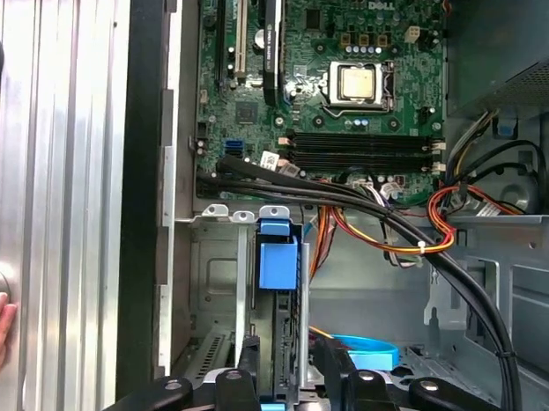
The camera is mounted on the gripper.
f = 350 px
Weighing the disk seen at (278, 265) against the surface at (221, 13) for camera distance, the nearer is the disk seen at (278, 265).
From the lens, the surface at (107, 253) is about 35.5 centimetres away.
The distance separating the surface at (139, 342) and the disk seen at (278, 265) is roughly 8.4 centimetres.
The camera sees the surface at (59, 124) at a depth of 35.9 centimetres.
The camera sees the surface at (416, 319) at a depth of 35.4 centimetres.
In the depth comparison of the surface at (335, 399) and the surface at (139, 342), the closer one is the surface at (335, 399).
